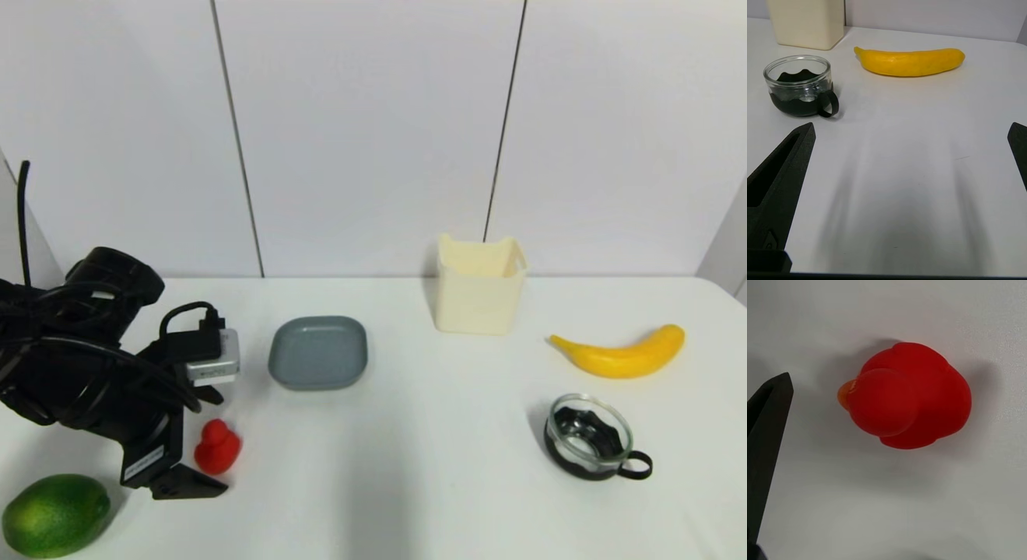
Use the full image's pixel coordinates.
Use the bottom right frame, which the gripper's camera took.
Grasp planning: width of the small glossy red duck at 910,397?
4.6 centimetres

